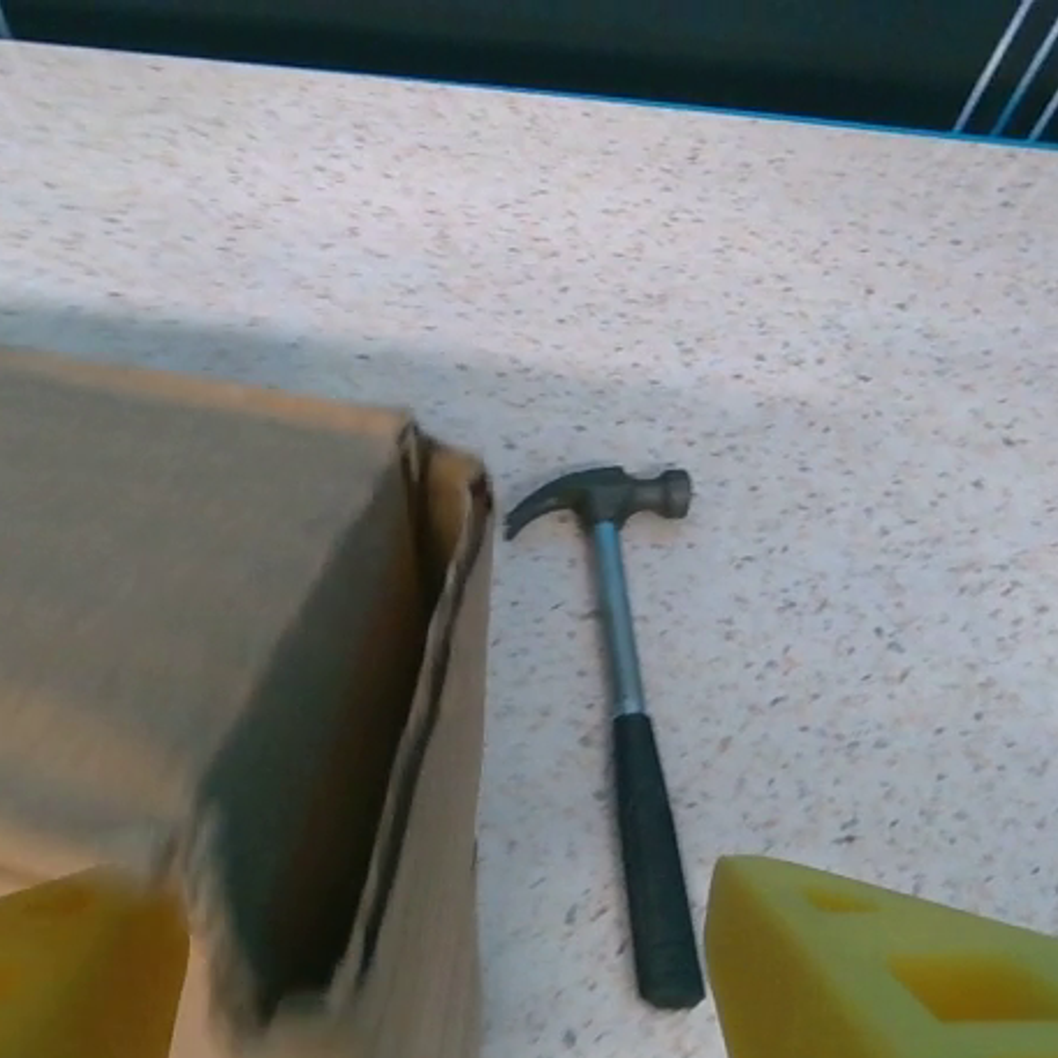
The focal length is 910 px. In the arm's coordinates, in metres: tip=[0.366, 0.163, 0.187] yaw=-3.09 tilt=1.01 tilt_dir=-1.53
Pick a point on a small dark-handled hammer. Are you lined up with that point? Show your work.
Small dark-handled hammer: at (633, 718)
Spot straight below the gripper: (433, 1033)
Offset right in the image ≈ 0.061 m
Offset up in the image ≈ 0.085 m
Image right, in the arm's axes = (cos(yaw), sin(yaw)) = (cos(-3.09), sin(-3.09)) = (-0.999, -0.052)
Image up, in the arm's axes = (-sin(yaw), cos(yaw)) = (0.052, -0.999)
Move = offset right * image right + offset up * image up = 0.061 * (-0.999, -0.052) + 0.085 * (0.052, -0.999) = (-0.057, -0.088) m
New position = tip + move = (0.366, 0.163) + (-0.057, -0.088) = (0.309, 0.075) m
Distance to move = sqrt((-0.057)^2 + (-0.088)^2) = 0.105 m
Lined up (within 0.02 m)? 0.105 >= 0.02, so no
